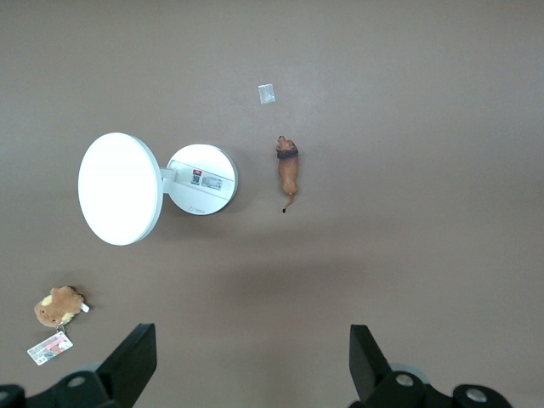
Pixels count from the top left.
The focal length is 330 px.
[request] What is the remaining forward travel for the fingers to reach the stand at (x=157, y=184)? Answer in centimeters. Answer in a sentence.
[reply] The remaining forward travel before the fingers are even with the stand at (x=157, y=184) is 16.4 cm.
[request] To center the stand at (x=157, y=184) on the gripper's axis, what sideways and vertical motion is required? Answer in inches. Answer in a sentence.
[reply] In gripper coordinates, pointing the fingers straight at the stand at (x=157, y=184) calls for a shift of 4.1 in to the left and 2.8 in up.
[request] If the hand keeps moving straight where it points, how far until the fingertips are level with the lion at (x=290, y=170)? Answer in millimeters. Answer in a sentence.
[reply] Measured along the approach axis, the fingertips are short of the lion at (x=290, y=170) by 370 mm.
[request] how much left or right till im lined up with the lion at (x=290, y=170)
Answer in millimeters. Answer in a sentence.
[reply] Lining my fingers up with the lion at (x=290, y=170) takes a sideways move of 34 mm to the right.
